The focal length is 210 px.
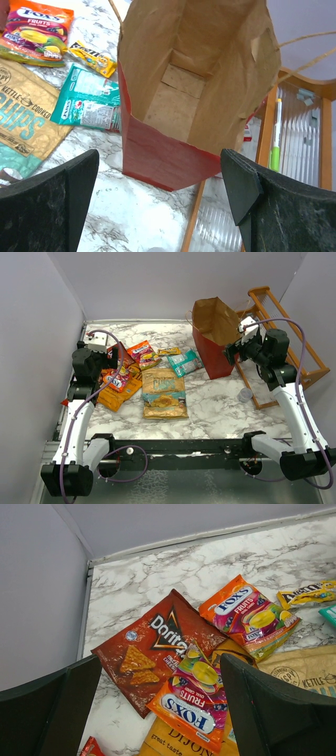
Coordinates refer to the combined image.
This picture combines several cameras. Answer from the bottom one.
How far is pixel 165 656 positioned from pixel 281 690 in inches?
13.22

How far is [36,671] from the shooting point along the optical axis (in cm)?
37.2

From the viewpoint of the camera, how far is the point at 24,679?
13.65 inches

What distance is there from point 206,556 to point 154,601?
0.602ft

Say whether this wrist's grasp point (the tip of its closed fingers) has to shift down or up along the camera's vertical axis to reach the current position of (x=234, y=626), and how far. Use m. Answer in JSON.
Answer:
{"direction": "up", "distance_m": 0.030}

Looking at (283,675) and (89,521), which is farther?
(89,521)

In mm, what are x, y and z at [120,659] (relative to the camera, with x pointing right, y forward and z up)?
(-100, 418, -56)

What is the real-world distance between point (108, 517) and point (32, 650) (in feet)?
1.22

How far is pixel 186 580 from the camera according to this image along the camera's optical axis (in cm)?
50.8

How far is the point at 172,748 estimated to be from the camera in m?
0.32

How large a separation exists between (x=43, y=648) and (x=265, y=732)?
0.43 metres

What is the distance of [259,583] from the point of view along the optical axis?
464mm

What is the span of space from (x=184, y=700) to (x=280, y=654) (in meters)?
0.19

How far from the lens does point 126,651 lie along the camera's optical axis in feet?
1.41

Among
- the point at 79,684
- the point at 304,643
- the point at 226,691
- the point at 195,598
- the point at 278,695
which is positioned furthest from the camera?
the point at 195,598

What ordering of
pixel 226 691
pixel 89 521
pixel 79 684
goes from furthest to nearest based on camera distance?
pixel 89 521 → pixel 226 691 → pixel 79 684

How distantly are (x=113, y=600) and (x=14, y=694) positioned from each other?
1.537ft

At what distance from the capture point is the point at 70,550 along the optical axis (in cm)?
52.9

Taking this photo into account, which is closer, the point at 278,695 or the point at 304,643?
the point at 278,695

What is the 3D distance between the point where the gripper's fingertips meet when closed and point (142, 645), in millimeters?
292

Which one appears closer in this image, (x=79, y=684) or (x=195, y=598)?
(x=79, y=684)

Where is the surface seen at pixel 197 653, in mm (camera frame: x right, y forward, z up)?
(48, 355, -35)

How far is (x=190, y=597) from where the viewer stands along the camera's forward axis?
483 mm

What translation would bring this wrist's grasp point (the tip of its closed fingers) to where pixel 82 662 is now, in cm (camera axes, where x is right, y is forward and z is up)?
(-4.4, -2.9, 0.1)

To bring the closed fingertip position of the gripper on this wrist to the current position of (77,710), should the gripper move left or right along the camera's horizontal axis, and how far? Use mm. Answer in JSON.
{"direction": "left", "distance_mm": 43}

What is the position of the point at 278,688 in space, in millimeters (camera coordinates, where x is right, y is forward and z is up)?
(44, 83, -23)

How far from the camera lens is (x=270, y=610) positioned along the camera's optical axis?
0.39 meters
